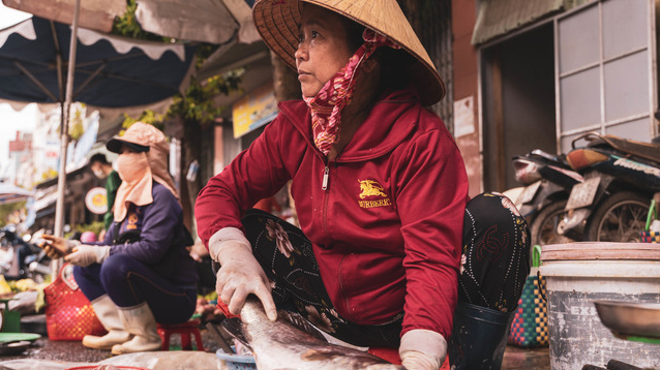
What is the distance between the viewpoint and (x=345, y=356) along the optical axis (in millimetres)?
1342

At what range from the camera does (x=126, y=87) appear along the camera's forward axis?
7202mm

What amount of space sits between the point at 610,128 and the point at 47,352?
16.0ft

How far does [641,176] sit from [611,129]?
1.49m

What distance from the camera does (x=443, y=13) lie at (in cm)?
777

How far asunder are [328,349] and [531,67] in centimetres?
694

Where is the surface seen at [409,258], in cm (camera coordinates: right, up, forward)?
(20, -19, 162)

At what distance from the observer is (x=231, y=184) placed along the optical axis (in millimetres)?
2112

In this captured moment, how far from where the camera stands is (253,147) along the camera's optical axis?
2.18 meters

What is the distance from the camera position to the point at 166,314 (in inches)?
156

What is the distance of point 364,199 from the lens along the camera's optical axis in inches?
75.6

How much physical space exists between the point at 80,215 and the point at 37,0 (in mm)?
20270

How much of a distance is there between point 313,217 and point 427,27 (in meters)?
6.44

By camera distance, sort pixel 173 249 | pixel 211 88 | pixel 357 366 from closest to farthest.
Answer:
pixel 357 366 → pixel 173 249 → pixel 211 88

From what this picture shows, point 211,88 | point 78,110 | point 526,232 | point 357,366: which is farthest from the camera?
point 78,110

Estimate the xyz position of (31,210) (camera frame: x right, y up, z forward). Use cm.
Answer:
(-1154, -98, 2396)

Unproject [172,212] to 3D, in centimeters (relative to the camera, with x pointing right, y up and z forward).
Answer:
(-101, -18, 399)

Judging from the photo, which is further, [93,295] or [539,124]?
[539,124]

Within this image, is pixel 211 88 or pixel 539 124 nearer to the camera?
pixel 539 124

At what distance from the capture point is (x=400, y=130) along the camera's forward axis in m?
1.88

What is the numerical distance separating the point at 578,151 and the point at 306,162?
313cm

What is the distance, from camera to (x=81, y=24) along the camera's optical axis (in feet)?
19.0
